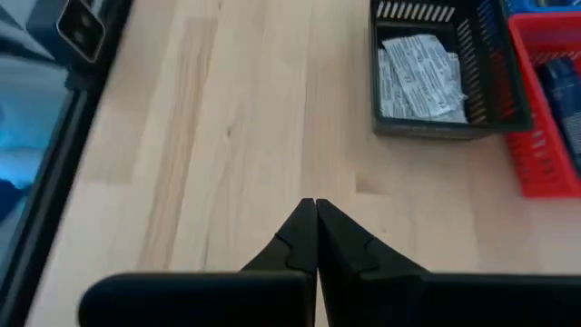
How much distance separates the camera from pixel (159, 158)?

25.0cm

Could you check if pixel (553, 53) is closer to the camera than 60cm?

Yes

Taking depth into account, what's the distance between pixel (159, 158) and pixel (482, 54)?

29.2cm

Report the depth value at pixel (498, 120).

22.9cm

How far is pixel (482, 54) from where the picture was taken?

25.3cm

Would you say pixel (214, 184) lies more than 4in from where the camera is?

Yes

